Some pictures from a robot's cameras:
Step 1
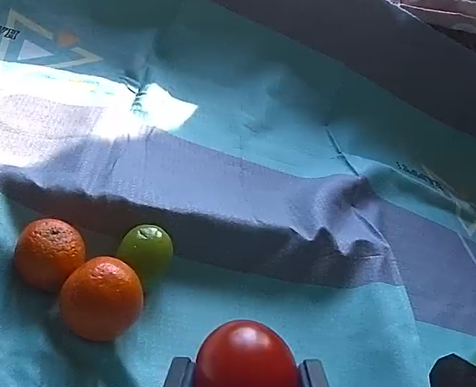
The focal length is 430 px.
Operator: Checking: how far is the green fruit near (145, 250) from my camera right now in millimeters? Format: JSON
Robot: {"estimate_mm": 245}
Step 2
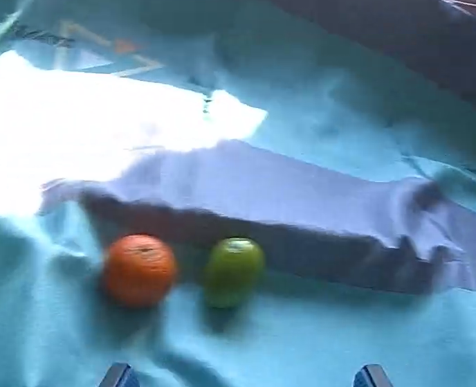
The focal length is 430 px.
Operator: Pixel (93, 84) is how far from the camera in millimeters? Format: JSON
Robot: {"estimate_mm": 406}
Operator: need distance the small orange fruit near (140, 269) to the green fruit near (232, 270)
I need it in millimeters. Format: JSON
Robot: {"estimate_mm": 55}
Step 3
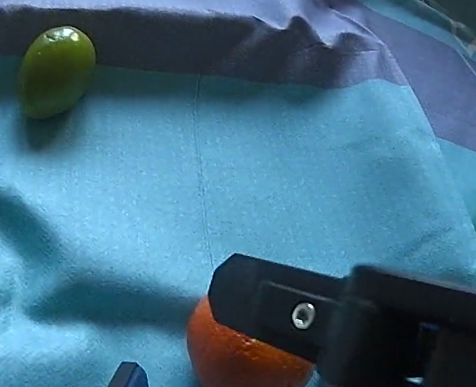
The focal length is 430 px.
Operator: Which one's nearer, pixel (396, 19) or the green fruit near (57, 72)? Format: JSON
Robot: {"estimate": "green fruit near (57, 72)"}
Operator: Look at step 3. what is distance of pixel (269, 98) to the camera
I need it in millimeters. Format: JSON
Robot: {"estimate_mm": 226}
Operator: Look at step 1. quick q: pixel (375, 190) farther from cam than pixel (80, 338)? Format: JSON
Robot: {"estimate": true}
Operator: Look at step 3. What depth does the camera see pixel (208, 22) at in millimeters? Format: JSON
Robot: {"estimate_mm": 212}
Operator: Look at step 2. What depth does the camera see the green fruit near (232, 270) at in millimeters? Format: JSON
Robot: {"estimate_mm": 245}
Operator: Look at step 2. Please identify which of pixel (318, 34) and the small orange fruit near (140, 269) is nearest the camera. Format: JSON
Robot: {"estimate": "small orange fruit near (140, 269)"}
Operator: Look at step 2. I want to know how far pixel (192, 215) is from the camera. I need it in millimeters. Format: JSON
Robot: {"estimate_mm": 267}
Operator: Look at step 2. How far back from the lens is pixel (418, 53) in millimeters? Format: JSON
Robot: {"estimate_mm": 565}
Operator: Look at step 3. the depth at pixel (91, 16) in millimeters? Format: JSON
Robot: {"estimate_mm": 190}
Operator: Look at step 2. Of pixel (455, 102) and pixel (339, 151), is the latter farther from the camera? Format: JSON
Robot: {"estimate": false}
